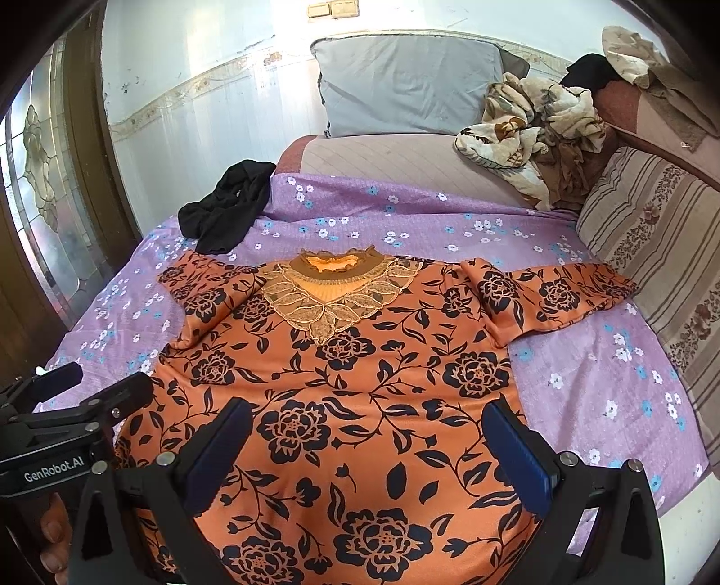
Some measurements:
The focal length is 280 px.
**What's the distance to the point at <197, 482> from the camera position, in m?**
0.061 m

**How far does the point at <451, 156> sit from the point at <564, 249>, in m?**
0.362 m

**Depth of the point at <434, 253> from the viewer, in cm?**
51.0 cm

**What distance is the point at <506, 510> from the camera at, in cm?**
17.4 cm

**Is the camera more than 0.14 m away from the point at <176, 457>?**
Nope

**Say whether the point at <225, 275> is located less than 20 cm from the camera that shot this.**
Nope

